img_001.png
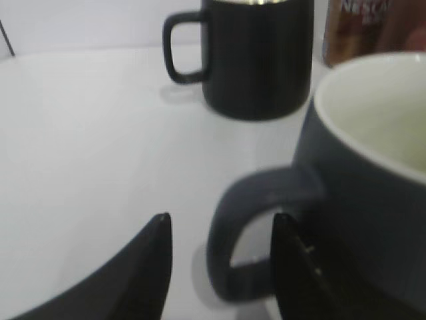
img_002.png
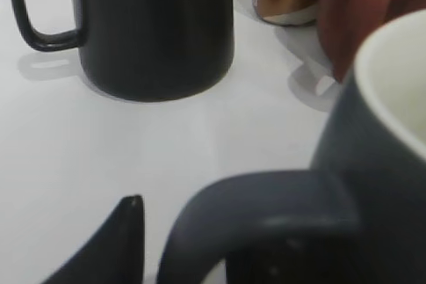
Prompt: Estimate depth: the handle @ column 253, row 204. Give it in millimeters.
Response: 82 mm

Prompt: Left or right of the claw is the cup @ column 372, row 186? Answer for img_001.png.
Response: right

